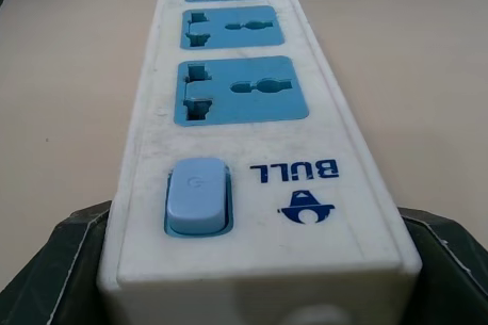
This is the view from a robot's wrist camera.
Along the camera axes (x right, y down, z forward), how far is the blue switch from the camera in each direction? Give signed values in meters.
(-0.003, 0.003, 0.079)
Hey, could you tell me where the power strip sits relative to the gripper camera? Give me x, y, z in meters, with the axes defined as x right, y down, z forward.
(0.008, 0.011, 0.075)
